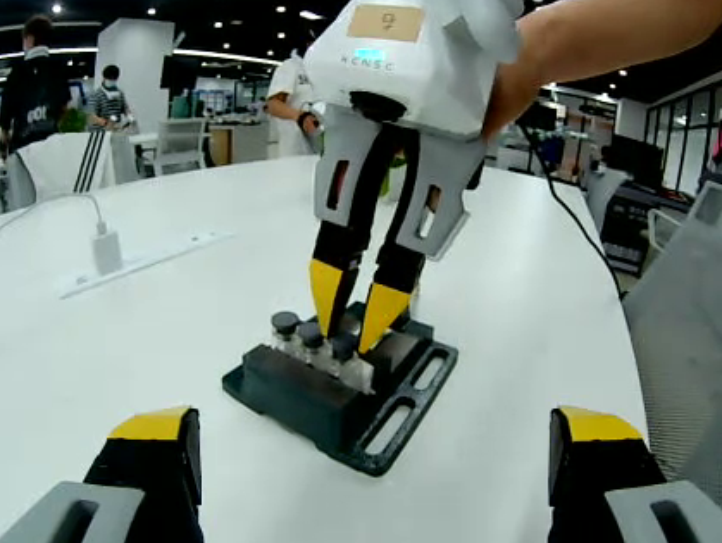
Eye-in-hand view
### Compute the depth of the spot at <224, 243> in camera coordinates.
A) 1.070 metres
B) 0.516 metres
B

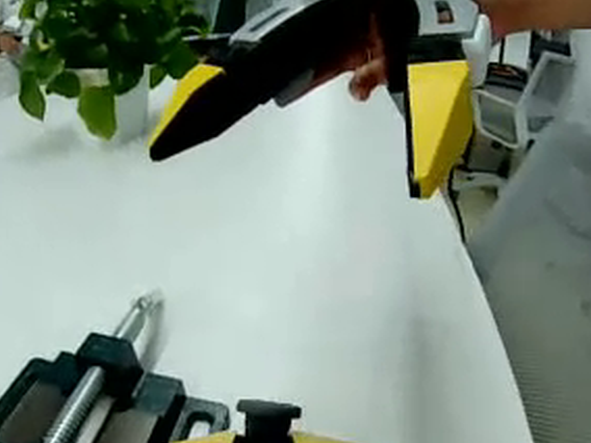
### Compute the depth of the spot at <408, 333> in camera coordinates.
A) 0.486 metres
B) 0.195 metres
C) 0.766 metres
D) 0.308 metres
D

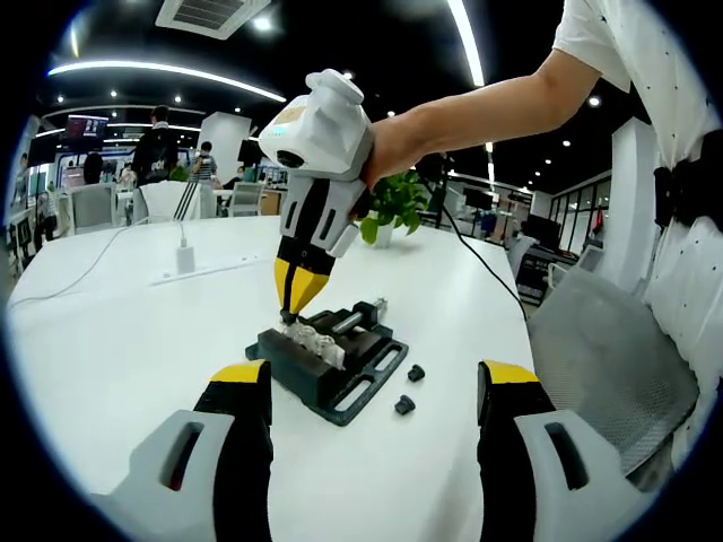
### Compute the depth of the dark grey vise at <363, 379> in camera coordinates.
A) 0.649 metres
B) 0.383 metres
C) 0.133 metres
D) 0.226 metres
D

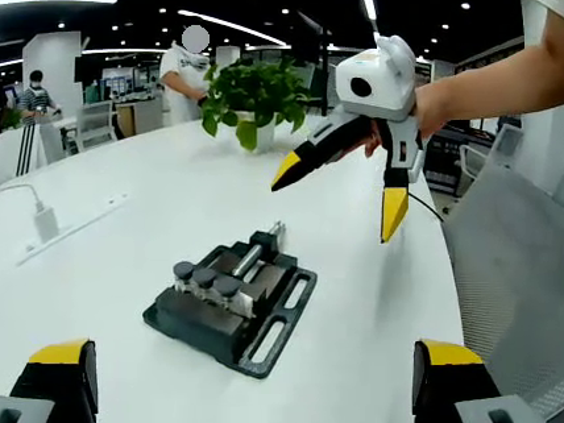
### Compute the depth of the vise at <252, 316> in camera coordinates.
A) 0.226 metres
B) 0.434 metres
A

